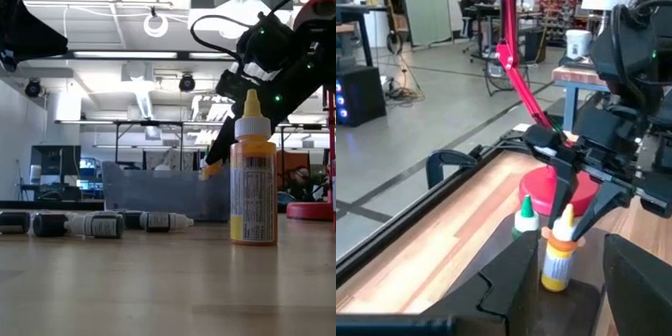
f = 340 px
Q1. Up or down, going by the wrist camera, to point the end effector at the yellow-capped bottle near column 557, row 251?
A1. Down

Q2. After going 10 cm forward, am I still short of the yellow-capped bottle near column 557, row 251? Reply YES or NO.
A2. YES

